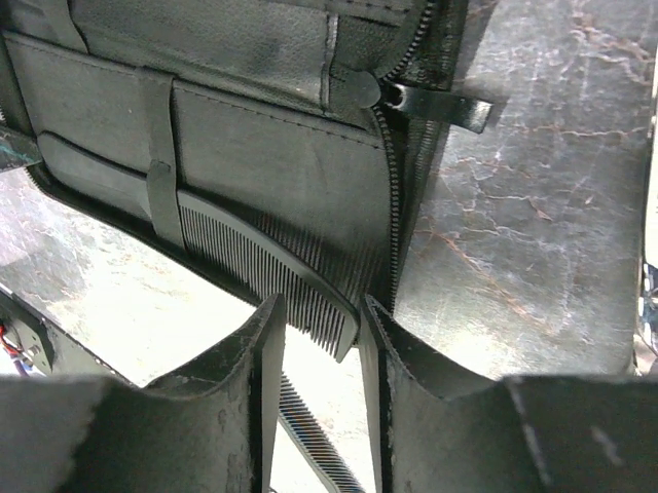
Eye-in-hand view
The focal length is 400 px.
Question: If you measured straight from the surface at <353, 268> to the surface at <29, 330> with a ruler, what would you get?
[1] 38 centimetres
[2] 161 centimetres
[3] 19 centimetres
[4] 78 centimetres
Answer: [1] 38 centimetres

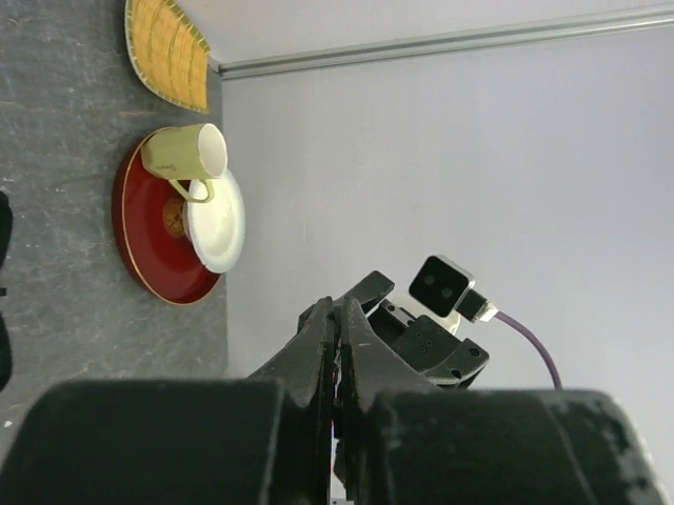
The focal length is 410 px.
Question: If you measured straight from the surface at <531, 291> to the surface at <365, 155> with a ruler, what would you get?
[1] 88 centimetres
[2] 43 centimetres
Answer: [2] 43 centimetres

